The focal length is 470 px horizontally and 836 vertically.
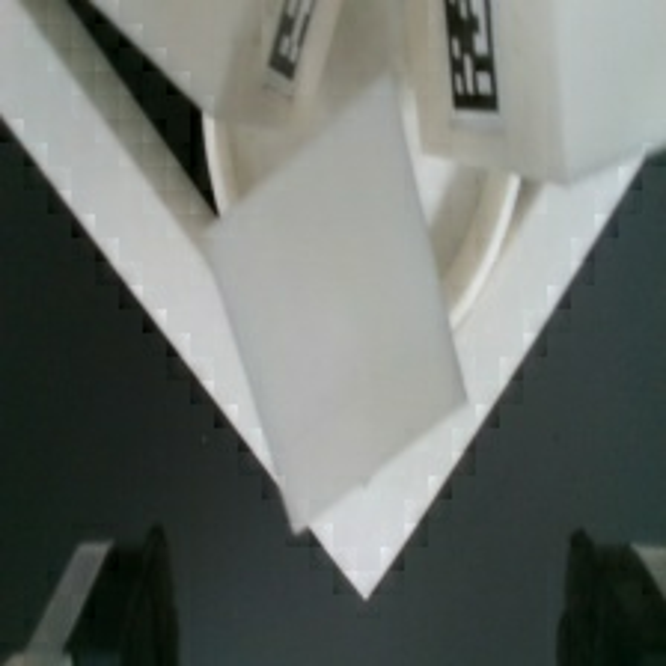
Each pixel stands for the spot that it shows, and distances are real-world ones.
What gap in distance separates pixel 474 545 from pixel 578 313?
0.234 ft

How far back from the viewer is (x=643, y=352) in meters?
0.195

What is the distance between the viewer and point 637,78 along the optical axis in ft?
0.280

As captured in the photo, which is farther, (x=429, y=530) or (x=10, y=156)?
(x=429, y=530)

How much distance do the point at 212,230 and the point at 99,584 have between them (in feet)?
0.122

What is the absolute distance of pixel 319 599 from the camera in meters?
0.213

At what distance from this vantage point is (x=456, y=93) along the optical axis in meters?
0.124

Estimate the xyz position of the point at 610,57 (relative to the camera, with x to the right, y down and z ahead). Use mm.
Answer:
(49, -27, 85)

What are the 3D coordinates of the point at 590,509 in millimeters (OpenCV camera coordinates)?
(112, 45, 209)

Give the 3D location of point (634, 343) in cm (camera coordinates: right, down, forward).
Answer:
(12.3, 0.4, 19.5)

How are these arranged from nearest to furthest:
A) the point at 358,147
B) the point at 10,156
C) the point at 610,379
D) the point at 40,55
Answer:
1. the point at 358,147
2. the point at 40,55
3. the point at 10,156
4. the point at 610,379

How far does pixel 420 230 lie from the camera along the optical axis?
8.6cm

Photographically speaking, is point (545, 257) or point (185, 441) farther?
point (185, 441)

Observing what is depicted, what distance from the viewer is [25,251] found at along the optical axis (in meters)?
0.179

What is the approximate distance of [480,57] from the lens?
108 mm

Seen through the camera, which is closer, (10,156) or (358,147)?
(358,147)

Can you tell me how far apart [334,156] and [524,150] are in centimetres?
4.2

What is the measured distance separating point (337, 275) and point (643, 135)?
0.058 metres

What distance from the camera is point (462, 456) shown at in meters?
0.202

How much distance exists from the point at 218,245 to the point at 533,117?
0.062 meters

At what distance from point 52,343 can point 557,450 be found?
0.210 meters

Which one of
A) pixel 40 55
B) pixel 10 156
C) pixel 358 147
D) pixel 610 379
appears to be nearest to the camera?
pixel 358 147

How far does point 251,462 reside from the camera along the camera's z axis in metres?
0.199
